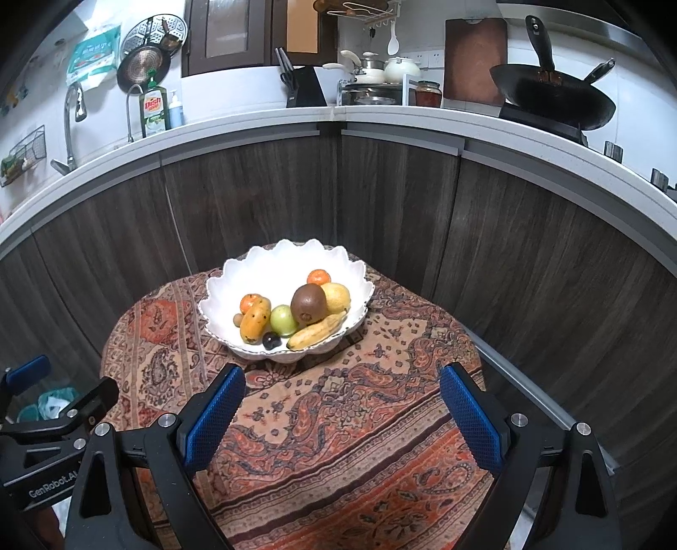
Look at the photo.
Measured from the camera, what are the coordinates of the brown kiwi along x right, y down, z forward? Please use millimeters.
[-47, 16, 363]

